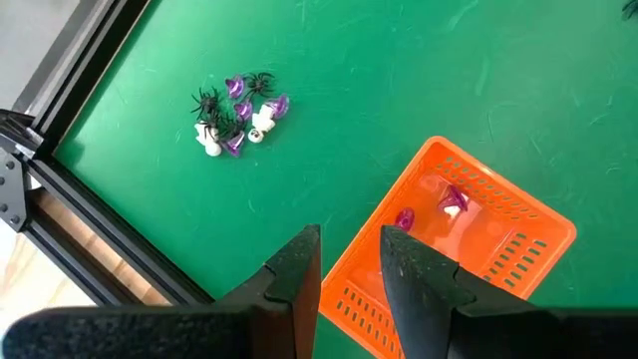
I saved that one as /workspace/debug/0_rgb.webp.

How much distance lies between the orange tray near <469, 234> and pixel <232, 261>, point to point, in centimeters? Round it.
Straight line: 22 cm.
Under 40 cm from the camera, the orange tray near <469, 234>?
Yes.
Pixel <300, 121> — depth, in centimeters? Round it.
Approximately 30 cm.
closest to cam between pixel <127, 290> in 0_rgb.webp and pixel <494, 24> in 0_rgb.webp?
Pixel <494, 24> in 0_rgb.webp is the nearer one.
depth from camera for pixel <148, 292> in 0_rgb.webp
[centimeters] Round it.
Depth: 32 cm.
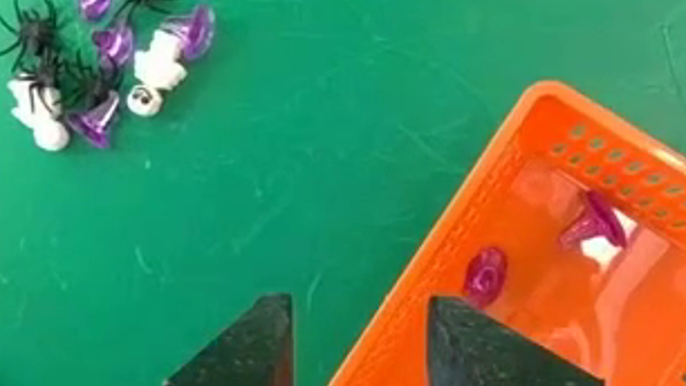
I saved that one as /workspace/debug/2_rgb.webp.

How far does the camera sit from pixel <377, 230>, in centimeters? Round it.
That's 29 cm.
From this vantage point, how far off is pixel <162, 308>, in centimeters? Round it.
Estimated at 30 cm.
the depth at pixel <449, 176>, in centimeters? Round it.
Approximately 29 cm.
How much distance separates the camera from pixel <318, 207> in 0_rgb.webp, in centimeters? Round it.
Close to 30 cm.
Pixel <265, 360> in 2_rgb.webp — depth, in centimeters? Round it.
That's 8 cm.
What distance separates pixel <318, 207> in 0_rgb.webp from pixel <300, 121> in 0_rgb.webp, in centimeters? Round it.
Close to 8 cm.
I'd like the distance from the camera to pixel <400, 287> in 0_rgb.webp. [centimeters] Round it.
9 cm or so.
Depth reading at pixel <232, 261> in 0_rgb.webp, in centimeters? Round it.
It's roughly 31 cm from the lens.
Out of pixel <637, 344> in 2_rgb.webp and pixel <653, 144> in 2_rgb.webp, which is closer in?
That would be pixel <653, 144> in 2_rgb.webp.
